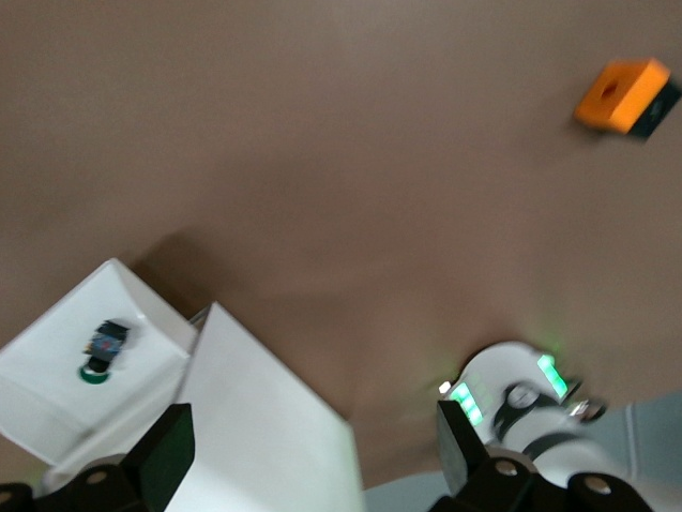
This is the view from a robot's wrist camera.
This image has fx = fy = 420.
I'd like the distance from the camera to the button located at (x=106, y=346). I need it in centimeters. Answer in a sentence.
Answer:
The camera sees the button located at (x=106, y=346) at a depth of 53.8 cm.
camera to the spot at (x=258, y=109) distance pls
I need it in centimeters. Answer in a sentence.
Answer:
The z-distance from the camera to the spot at (x=258, y=109) is 53.2 cm.
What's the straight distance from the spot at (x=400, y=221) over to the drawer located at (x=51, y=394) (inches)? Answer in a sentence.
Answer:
The spot at (x=400, y=221) and the drawer located at (x=51, y=394) sit about 21.9 in from each other.
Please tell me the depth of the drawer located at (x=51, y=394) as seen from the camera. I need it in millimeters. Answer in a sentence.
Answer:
From the lens, the drawer located at (x=51, y=394) is about 583 mm away.
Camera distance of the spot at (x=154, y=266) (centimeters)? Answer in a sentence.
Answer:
Along the camera's viewing axis, the spot at (x=154, y=266) is 60.7 cm out.
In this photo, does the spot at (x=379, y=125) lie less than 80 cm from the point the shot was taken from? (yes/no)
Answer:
Yes.
